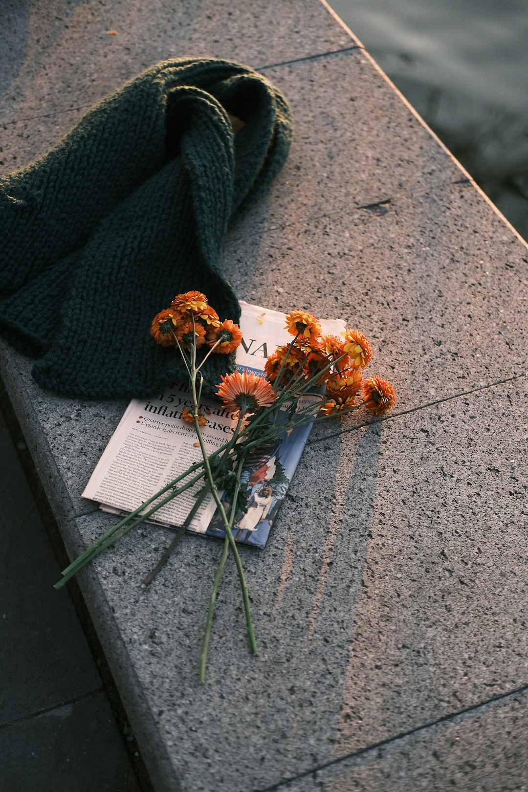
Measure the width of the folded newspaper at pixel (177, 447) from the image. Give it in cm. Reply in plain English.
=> 17.6 centimetres
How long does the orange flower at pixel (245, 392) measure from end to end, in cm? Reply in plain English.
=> I'd say 5.7 centimetres.
